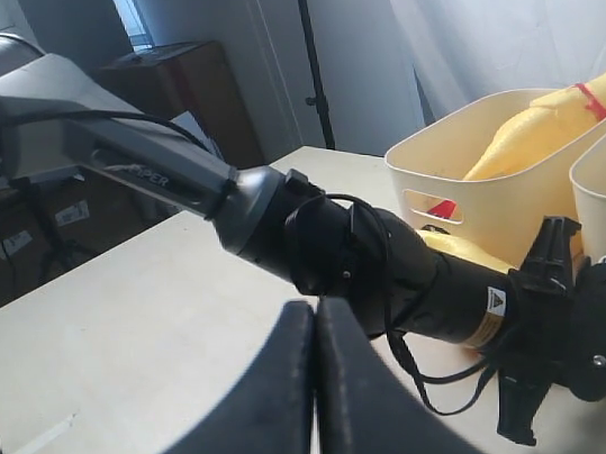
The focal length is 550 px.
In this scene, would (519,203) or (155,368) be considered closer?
(519,203)

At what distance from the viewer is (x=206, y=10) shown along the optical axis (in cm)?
216.5

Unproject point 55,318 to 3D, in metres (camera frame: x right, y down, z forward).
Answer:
(-0.351, 0.129, 0.812)

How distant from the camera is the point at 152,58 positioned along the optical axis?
2.287m

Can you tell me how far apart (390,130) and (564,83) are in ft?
2.092

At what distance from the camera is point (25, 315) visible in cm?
85.1

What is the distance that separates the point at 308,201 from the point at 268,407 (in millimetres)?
249

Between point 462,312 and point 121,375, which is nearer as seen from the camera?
point 462,312

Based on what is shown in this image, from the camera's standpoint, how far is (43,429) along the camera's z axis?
0.604 meters

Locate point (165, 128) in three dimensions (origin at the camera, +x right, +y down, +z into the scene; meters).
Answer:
(-0.084, -0.061, 0.340)

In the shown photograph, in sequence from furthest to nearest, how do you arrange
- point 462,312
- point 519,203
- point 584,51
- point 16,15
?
point 16,15
point 584,51
point 519,203
point 462,312

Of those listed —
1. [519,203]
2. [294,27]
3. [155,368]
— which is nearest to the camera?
[519,203]

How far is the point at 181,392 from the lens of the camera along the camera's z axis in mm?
590

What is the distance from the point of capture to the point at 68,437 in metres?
0.582

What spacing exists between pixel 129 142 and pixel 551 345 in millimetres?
289

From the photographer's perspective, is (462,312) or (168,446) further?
(168,446)

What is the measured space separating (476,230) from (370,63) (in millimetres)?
953

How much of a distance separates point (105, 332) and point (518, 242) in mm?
525

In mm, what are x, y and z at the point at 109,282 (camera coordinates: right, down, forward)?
(-295, 84, 865)

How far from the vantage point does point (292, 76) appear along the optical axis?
6.154 ft

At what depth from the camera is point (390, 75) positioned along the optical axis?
53.04 inches

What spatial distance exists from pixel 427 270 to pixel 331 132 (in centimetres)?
95.0

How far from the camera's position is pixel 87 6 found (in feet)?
8.102
